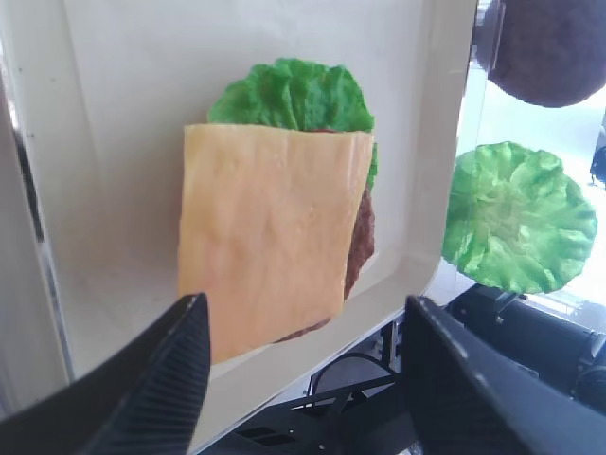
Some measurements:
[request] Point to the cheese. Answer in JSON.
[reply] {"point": [270, 209]}
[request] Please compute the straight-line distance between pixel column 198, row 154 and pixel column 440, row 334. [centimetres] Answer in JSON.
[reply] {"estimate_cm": 8.7}
